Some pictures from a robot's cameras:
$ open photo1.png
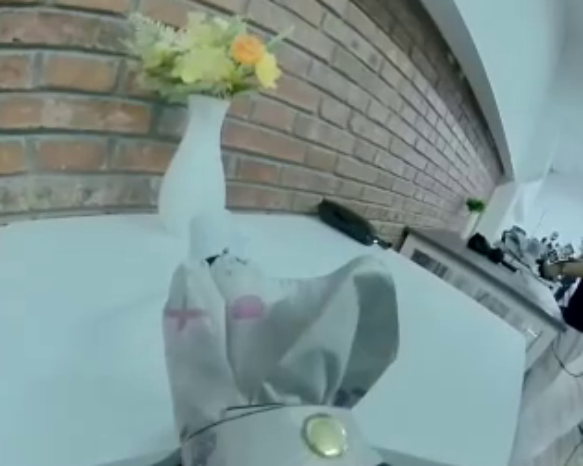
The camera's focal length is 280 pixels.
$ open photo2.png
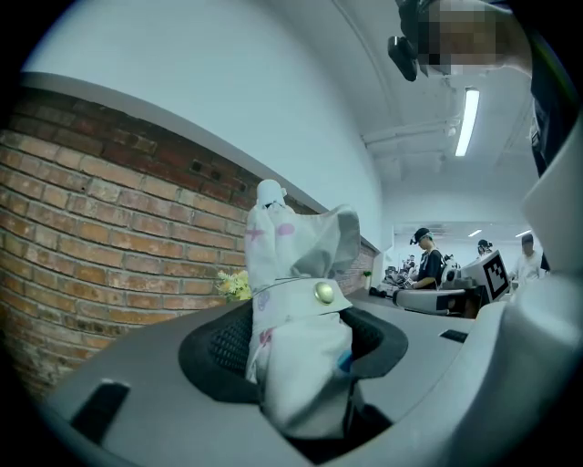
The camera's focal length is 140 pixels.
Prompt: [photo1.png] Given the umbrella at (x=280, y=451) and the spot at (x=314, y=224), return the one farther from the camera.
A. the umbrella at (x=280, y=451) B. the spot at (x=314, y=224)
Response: B

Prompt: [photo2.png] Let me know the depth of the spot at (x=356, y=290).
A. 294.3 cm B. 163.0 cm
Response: B

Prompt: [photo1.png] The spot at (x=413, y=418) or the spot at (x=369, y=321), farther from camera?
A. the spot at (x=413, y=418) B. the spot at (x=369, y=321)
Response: A

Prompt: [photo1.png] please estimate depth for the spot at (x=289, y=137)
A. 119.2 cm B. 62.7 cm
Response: B

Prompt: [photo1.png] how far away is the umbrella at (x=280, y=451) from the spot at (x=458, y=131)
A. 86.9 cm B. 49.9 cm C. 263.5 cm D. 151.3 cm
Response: D

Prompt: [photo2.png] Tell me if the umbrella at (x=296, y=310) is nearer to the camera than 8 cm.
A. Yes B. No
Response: A

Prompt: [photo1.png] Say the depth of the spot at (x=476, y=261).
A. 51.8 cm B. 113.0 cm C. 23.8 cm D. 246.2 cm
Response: B

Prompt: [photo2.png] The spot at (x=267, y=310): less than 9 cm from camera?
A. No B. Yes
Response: B

